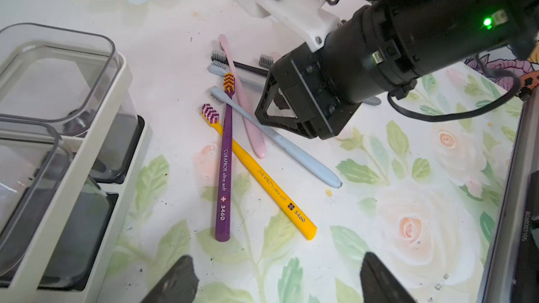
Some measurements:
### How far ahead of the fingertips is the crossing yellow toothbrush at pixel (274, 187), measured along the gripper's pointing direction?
Roughly 14.9 cm ahead of the tips.

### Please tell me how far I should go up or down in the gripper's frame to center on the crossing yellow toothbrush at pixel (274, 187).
The gripper should go 8.6 cm down.

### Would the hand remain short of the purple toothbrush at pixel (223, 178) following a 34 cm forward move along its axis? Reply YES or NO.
NO

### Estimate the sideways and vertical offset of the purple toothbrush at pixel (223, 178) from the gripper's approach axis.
The gripper should go 5.7 cm left and 7.2 cm down.

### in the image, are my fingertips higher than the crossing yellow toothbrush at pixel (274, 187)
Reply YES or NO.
NO.

